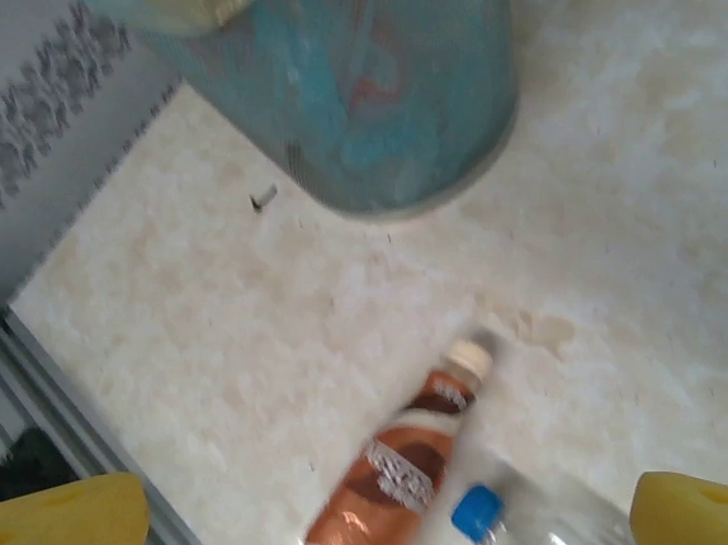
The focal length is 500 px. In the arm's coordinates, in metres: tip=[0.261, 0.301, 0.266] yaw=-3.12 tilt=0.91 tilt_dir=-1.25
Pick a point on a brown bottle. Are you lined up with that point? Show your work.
Brown bottle: pixel (369, 520)
Spot straight below the gripper: (531, 511)
Gap right in the picture ≈ -0.084 m
Gap up in the picture ≈ -0.004 m
Picture right, in the arm's axes = (cos(yaw), sin(yaw)) = (cos(-3.12), sin(-3.12)) = (-1.000, -0.022)
Picture up, in the arm's axes = (-sin(yaw), cos(yaw)) = (0.022, -1.000)
Move = gap right × picture right + gap up × picture up = -0.084 × (-1.000, -0.022) + (-0.004) × (0.022, -1.000) = (0.084, 0.006) m
Goal = tip + move = (0.261, 0.301) + (0.084, 0.006) = (0.345, 0.307) m
Length of the move = √(0.084² + 0.006²) = 0.084 m
Lined up (within 0.02 m)? 0.084 ≥ 0.02, so no
